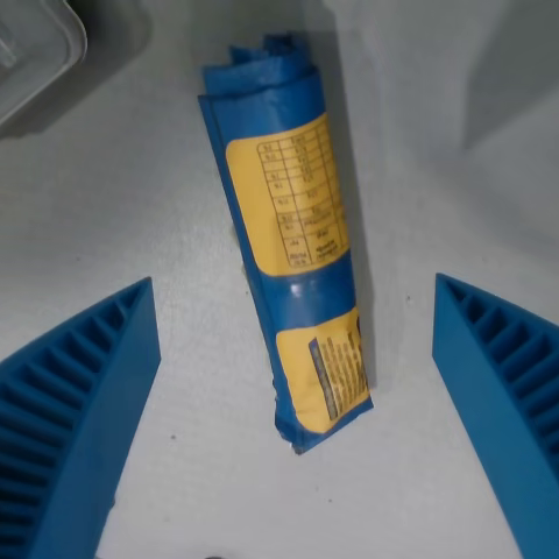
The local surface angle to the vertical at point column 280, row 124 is 86°.
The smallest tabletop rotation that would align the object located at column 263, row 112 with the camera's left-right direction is 79°.
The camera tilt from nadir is 26°.
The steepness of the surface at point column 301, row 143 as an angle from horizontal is 17°.
